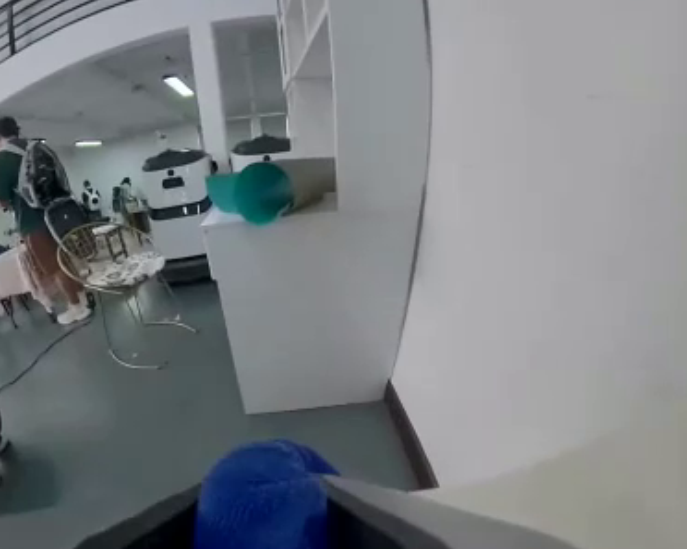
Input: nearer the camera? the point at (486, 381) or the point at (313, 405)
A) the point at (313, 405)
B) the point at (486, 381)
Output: B
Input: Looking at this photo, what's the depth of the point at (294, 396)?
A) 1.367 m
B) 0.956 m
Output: B
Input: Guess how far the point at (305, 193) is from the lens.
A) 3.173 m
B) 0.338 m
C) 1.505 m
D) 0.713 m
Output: D
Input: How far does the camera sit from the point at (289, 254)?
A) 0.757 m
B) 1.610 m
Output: A
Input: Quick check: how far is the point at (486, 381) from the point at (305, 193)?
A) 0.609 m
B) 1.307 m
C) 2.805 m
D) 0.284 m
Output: A
